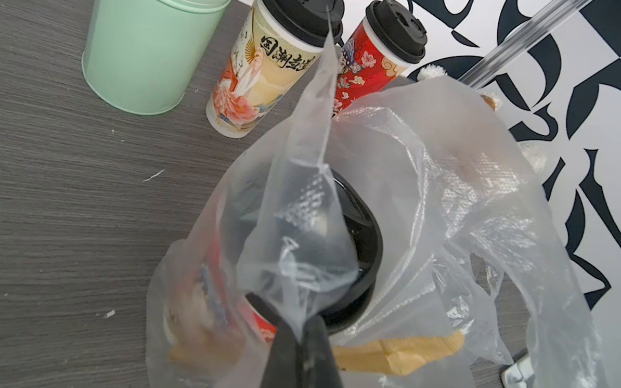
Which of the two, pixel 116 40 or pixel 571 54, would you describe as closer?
pixel 116 40

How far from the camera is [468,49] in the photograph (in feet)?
2.623

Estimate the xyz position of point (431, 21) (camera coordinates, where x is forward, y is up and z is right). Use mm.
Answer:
(705, 342, 253)

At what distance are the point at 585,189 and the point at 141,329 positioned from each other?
0.788 meters

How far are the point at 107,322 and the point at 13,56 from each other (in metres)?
0.235

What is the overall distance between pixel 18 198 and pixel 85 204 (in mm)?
44

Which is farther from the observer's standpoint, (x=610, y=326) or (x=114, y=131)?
(x=610, y=326)

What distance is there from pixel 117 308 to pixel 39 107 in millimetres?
175

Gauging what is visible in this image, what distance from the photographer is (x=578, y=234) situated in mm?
708

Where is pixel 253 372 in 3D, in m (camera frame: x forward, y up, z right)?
(0.168, -0.073, -0.026)

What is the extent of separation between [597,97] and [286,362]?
85.2 centimetres

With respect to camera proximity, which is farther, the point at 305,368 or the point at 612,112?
the point at 612,112

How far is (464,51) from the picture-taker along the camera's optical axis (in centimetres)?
80.5

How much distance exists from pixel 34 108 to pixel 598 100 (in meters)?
0.896

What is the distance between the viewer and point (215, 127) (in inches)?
15.26

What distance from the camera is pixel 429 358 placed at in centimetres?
14.6

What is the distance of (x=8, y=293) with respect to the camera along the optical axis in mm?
232

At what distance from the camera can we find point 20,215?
25.1 cm

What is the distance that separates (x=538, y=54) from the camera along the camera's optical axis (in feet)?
2.516

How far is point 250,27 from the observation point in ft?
0.955

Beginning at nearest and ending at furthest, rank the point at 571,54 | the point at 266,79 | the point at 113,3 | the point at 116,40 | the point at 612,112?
the point at 113,3 → the point at 116,40 → the point at 266,79 → the point at 612,112 → the point at 571,54

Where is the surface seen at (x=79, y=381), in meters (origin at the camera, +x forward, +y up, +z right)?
(0.240, -0.113, -0.152)

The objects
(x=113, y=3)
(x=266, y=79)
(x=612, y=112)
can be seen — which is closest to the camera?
(x=113, y=3)
